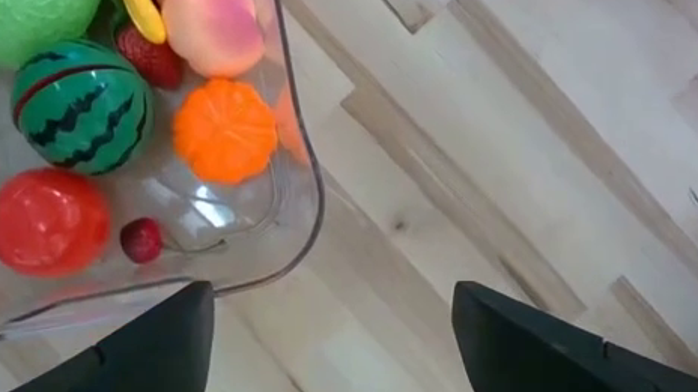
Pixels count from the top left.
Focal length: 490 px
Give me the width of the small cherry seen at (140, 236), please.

Approx. 2.0 cm.

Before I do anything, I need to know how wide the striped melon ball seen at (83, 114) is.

Approx. 5.5 cm.

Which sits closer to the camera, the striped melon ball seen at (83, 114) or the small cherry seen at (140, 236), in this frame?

The striped melon ball.

